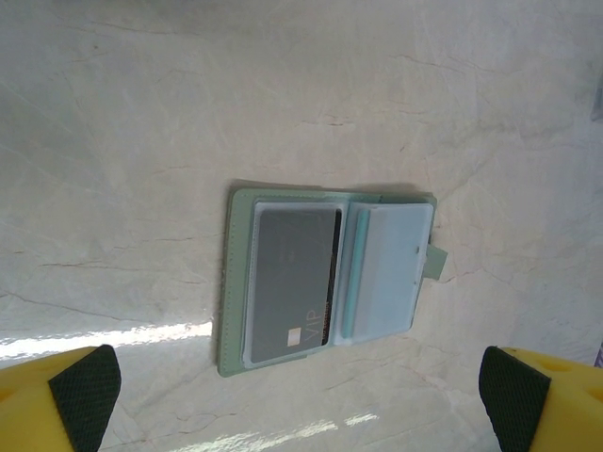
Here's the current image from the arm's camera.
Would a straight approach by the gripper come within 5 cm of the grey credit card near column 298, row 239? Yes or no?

Yes

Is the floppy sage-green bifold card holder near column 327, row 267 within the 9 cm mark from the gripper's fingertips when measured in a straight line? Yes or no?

No

